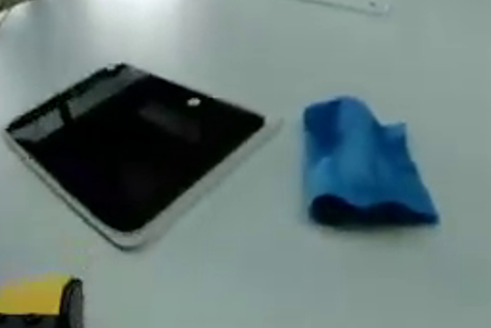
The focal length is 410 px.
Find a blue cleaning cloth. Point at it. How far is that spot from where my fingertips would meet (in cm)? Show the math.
Where the fingertips would meet: pixel (331, 272), depth: about 12.8 cm
Blue cleaning cloth: pixel (361, 175), depth: about 24.6 cm
Ahead = object depth - fingertip depth = 24.6 - 12.8 = 11.8 cm
Right of the fingertips: about 2.8 cm
Down from the fingertips: about -1.3 cm
Distance = sqrt(ahead^2 + right^2 + down^2) = sqrt(11.8^2 + 2.8^2 + (-1.3)^2) = 12.2 cm
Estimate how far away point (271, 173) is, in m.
0.288
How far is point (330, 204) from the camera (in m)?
0.261
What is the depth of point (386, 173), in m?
0.256
